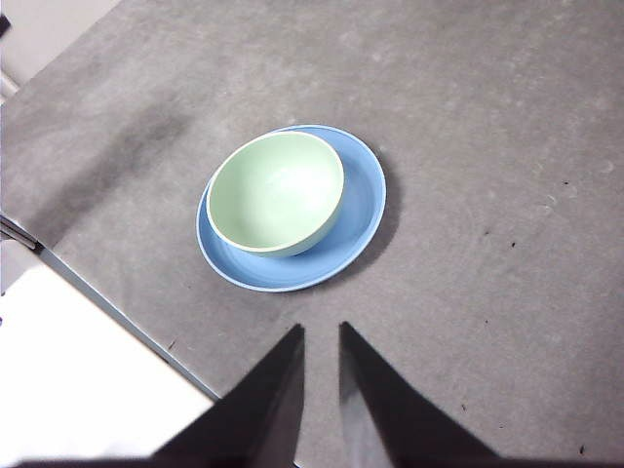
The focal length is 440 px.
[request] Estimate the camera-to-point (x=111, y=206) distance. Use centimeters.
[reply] 53.3cm.
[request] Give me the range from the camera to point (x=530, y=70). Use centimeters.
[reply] 48.0cm.
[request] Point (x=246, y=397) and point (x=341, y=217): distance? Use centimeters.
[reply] 36.5cm.
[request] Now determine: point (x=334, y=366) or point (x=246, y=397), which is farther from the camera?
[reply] Point (x=334, y=366).
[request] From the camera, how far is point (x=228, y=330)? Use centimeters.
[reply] 41.8cm.
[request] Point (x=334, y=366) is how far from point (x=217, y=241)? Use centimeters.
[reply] 18.2cm.
